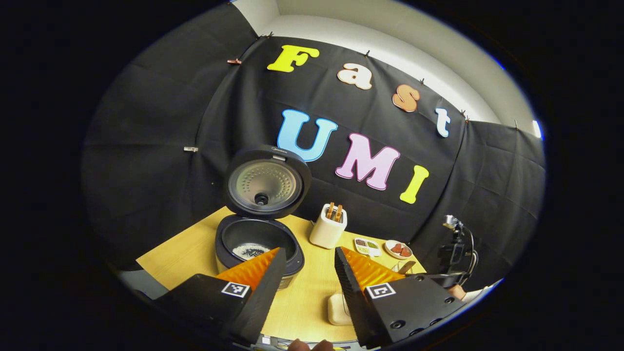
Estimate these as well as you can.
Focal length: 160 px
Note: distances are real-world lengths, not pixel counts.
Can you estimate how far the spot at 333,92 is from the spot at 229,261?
Roughly 102.9 cm.
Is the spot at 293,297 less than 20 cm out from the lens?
No.
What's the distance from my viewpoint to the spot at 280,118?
Roughly 85.7 cm.
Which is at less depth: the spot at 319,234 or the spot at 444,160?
The spot at 319,234, I think.
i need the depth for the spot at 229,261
About 24.7 cm.
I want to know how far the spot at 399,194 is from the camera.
The camera is 95.0 cm from the spot at 399,194.
